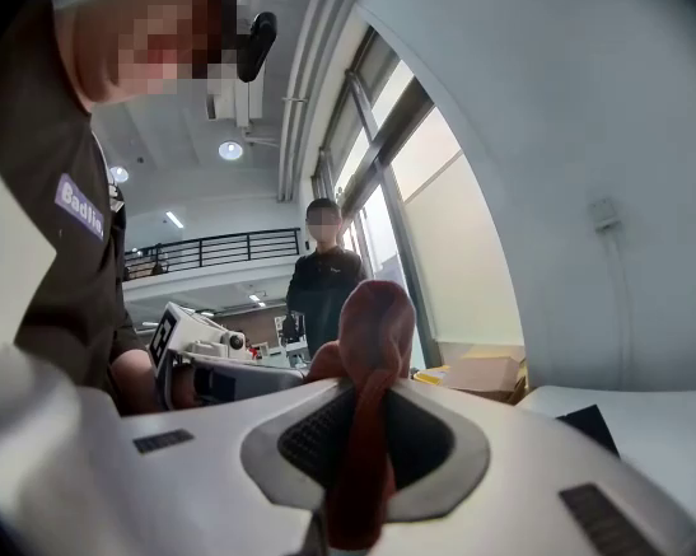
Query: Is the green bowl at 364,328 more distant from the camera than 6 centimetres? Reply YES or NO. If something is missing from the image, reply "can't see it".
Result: can't see it
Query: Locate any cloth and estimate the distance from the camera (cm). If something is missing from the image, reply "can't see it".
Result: 370,406, 9 centimetres
